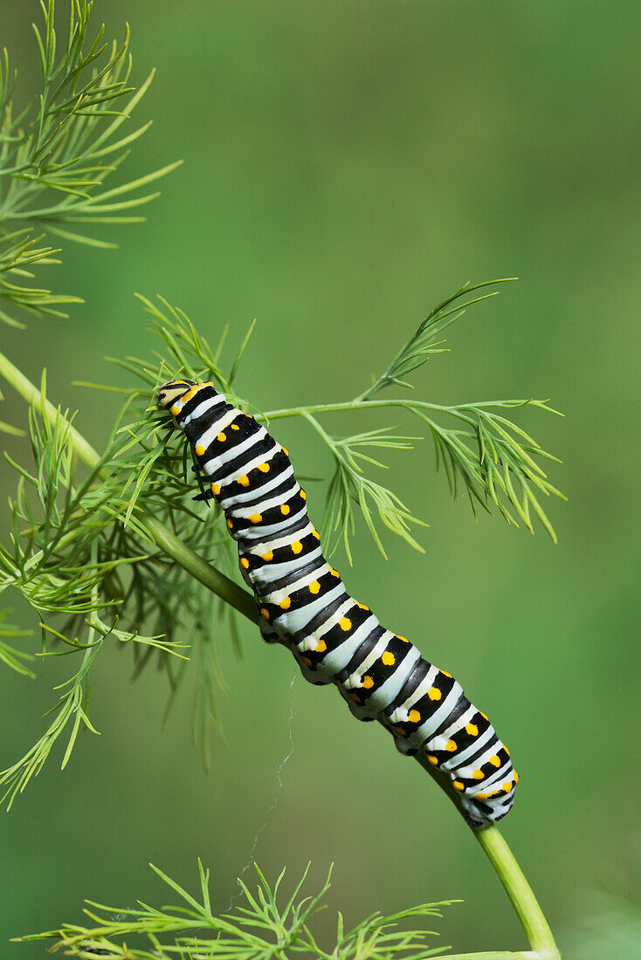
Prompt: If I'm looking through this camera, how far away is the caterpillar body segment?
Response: 0.100 m

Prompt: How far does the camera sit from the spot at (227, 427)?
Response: 0.099 m

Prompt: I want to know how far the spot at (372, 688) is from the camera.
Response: 0.101 m

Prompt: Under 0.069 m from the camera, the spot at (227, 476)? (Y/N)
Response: N

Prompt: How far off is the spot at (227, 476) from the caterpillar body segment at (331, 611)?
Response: 0.013 m

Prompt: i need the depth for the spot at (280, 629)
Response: 0.100 m

